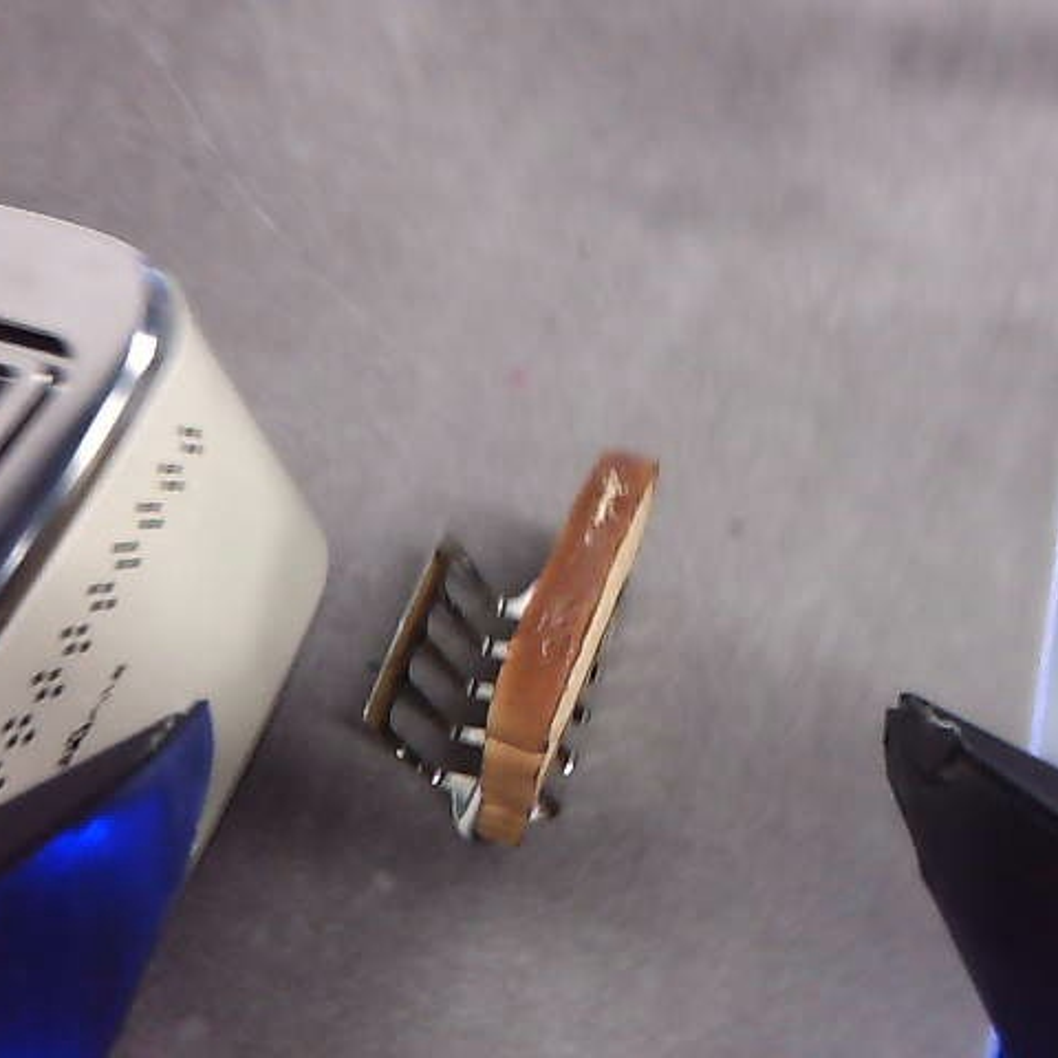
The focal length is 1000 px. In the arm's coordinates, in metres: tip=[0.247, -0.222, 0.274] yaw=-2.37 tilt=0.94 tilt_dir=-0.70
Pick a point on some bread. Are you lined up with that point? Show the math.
Bread: pixel (571, 640)
Spot straight below the gripper: (656, 1007)
Gap right in the image ≈ -0.010 m
Gap up in the image ≈ 0.071 m
Image right, in the arm's axes = (cos(yaw), sin(yaw)) = (cos(-2.37), sin(-2.37)) = (-0.717, -0.697)
Image up, in the arm's axes = (-sin(yaw), cos(yaw)) = (0.697, -0.717)
Move = gap right × image right + gap up × image up = -0.010 × (-0.717, -0.697) + 0.071 × (0.697, -0.717) = (0.057, -0.044) m
Target = tip + move = (0.247, -0.222) + (0.057, -0.044) = (0.304, -0.266) m
Length of the move = √(0.057² + (-0.044)²) = 0.072 m
Lined up (within 0.02 m)? 0.072 ≥ 0.02, so no
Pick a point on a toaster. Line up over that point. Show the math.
Toaster: pixel (122, 554)
Spot straight below the gripper: (656, 1007)
Gap right in the image ≈ -0.137 m
Gap up in the image ≈ 0.100 m
Image right, in the arm's axes = (cos(yaw), sin(yaw)) = (cos(-2.37), sin(-2.37)) = (-0.717, -0.697)
Image up, in the arm's axes = (-sin(yaw), cos(yaw)) = (0.697, -0.717)
Move = gap right × image right + gap up × image up = -0.137 × (-0.717, -0.697) + 0.100 × (0.697, -0.717) = (0.168, 0.024) m
Target = tip + move = (0.247, -0.222) + (0.168, 0.024) = (0.415, -0.198) m
Length of the move = √(0.168² + 0.024²) = 0.170 m
Already lined up (within 0.02 m)? 0.170 ≥ 0.02, so no
